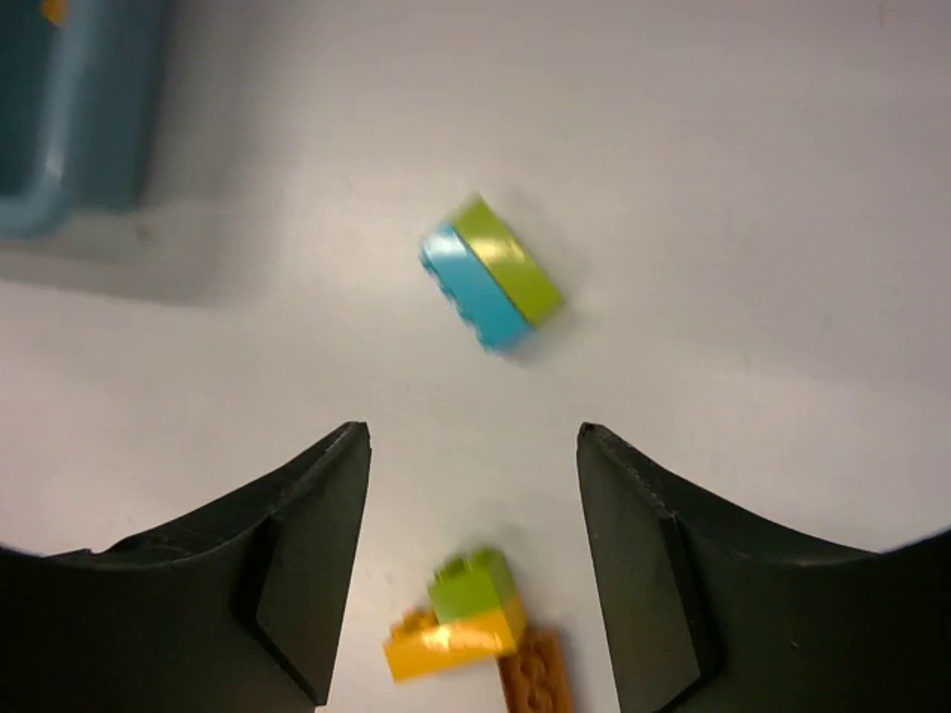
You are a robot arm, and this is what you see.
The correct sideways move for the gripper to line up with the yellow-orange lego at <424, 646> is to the left.
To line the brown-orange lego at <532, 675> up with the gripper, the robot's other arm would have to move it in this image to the left.
